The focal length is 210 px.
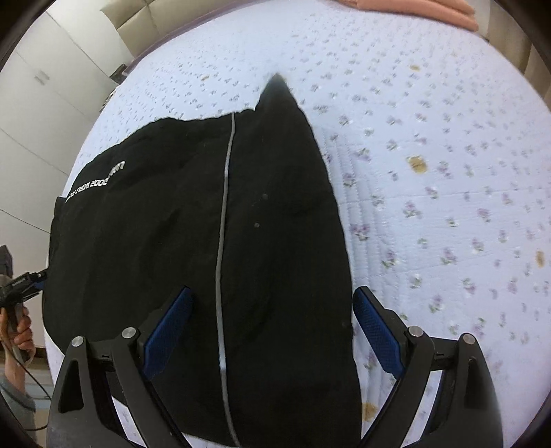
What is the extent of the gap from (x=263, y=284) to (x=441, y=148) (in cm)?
18.6

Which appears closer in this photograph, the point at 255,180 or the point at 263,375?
the point at 263,375

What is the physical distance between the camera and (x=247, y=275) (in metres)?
0.111

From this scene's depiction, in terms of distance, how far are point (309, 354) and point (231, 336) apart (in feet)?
0.135

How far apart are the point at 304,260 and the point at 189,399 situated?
0.344 feet

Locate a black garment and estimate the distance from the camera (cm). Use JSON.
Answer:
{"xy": [206, 241], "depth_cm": 12.6}

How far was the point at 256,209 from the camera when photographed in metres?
0.124

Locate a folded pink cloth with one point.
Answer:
(413,8)

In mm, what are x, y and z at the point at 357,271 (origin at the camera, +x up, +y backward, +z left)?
(-25, -130, -54)

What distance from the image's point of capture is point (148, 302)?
0.368 ft

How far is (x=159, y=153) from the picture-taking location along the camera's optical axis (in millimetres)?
159

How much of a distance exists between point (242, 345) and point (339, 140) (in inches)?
6.63

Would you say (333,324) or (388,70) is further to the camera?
(388,70)

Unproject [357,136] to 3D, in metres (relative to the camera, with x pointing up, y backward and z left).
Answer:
(0.083, -0.161, -0.072)

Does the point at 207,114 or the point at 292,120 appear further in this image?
the point at 207,114

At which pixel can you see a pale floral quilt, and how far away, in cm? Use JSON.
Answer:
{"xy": [447, 172], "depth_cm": 12.8}

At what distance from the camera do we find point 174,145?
16.4cm

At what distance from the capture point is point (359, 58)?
0.198 m

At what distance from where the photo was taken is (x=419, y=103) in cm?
15.4

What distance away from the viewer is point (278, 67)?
228 mm
